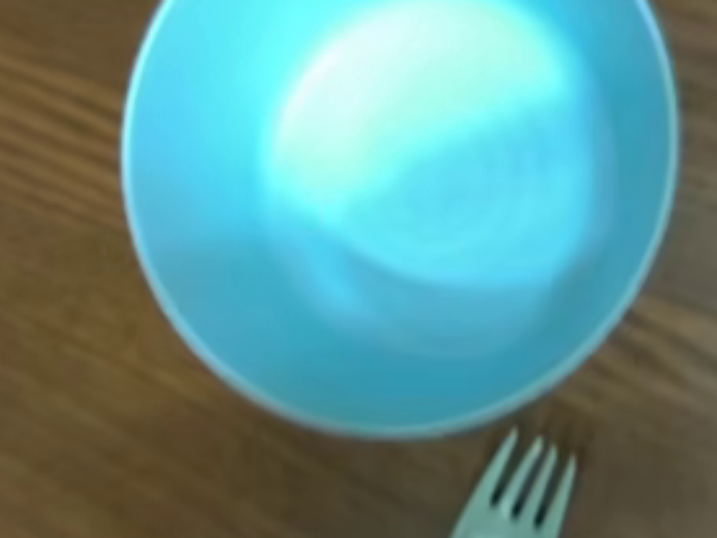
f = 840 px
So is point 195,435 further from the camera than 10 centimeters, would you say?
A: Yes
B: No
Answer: A
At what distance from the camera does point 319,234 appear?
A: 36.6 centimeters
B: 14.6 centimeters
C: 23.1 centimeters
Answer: C
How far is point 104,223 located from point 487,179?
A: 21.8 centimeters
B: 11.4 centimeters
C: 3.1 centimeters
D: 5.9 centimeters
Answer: B
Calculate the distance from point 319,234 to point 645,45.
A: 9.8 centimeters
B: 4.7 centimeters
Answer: A
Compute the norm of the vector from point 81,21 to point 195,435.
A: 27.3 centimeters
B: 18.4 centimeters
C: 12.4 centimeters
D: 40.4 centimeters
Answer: C
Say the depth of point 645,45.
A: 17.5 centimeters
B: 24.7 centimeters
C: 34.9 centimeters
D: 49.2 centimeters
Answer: A
